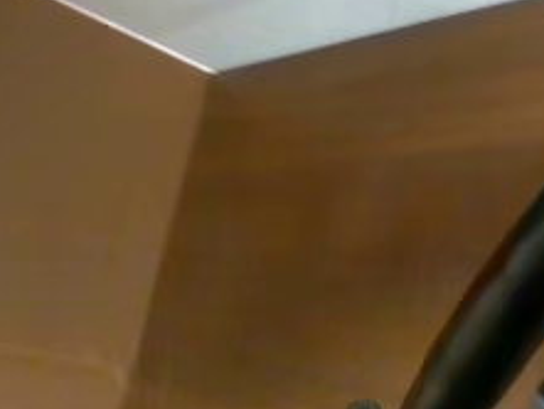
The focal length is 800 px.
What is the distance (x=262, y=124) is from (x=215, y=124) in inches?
4.36

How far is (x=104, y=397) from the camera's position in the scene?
1050 mm

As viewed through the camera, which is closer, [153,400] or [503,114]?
[503,114]

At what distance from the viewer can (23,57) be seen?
3.305ft

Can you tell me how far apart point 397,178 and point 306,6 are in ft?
0.760

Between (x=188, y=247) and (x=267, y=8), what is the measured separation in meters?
0.331

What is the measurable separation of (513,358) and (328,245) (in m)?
0.799

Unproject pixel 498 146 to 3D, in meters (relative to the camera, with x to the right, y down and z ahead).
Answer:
(0.209, -0.053, 0.714)

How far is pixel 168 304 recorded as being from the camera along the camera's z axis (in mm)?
1062

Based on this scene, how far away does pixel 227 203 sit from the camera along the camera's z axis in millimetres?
1031

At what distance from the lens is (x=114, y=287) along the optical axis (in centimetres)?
106.3

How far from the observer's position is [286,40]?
99.8 centimetres

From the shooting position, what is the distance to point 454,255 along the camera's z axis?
0.719 m

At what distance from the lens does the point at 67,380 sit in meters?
1.024

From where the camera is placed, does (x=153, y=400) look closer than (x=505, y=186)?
No

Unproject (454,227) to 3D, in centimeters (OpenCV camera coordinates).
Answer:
(17.0, 2.2, 72.8)

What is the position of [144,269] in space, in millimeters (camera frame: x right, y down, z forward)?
(-158, 82, 1086)

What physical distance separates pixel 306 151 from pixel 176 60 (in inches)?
11.43

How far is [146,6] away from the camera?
100.3 cm

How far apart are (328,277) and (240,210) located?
0.201 metres
